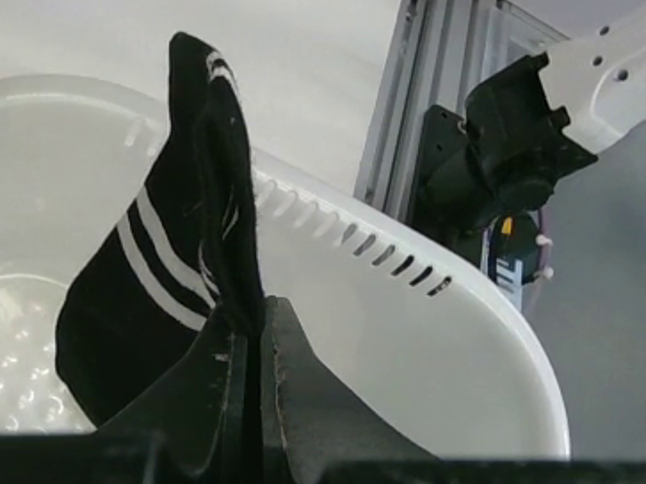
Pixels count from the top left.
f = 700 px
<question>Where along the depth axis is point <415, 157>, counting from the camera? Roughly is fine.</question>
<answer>0.61m</answer>
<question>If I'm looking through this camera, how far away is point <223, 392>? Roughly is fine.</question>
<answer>0.09m</answer>
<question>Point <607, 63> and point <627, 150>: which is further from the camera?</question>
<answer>point <627, 150></answer>
